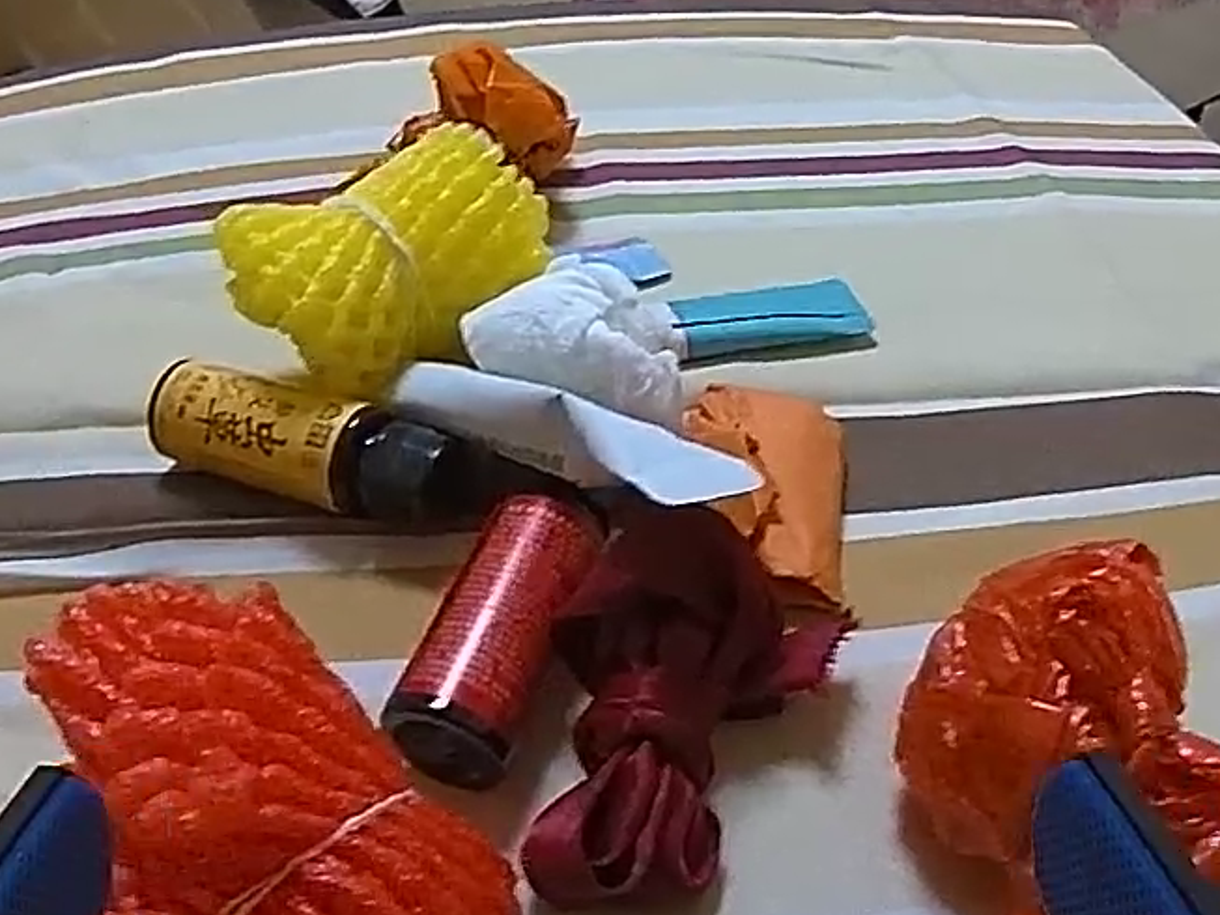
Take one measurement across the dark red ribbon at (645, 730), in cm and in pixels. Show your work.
Actual span ≈ 6.6 cm
Edges: (550, 903), (748, 546)
Span in pixels = √((748 − 550)² + (903 − 546)²) = 408 px
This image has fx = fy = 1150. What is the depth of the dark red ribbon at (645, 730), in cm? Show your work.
Distance from the camera = focal length × actual span / span in pixels = 1150 × 6.6 / 408 = 18.6 cm
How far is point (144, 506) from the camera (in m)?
0.24
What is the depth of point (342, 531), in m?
0.23
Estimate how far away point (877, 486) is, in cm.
24.2
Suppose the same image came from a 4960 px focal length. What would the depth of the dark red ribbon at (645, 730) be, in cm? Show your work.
Distance from the camera = focal length × actual span / span in pixels = 4960 × 6.6 / 408 = 80.2 cm
